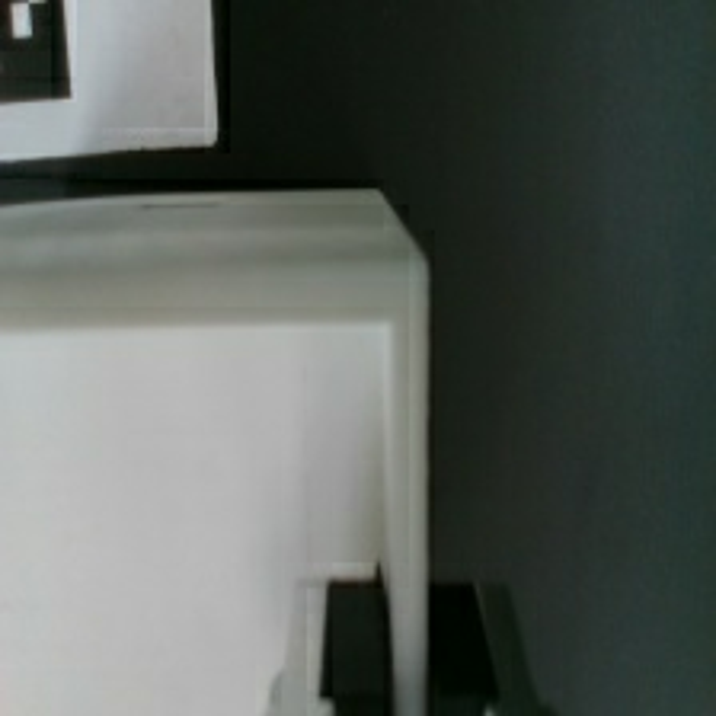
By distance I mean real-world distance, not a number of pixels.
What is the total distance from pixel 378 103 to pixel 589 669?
15.0 centimetres

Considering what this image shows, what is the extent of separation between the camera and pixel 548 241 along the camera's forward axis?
184mm

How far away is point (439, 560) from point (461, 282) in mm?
62

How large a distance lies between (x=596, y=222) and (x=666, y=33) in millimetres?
43

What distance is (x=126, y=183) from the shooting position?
178 mm

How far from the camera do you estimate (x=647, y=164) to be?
181mm

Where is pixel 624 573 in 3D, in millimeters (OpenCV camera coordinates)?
(103, 49, 199)

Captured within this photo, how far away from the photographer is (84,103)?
0.173 m

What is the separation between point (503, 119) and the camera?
17.9cm

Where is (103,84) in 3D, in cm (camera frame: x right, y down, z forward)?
(-8.8, -5.1, 17.2)

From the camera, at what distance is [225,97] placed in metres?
0.176

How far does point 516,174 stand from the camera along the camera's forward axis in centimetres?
18.1

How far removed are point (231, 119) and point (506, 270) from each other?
103 millimetres

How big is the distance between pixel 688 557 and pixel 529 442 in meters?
0.070

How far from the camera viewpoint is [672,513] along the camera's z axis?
0.645 feet

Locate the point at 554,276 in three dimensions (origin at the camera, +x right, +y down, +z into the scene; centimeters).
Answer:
(7.0, -1.6, 18.5)

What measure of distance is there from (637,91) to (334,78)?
0.107 metres

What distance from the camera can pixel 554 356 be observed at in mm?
189
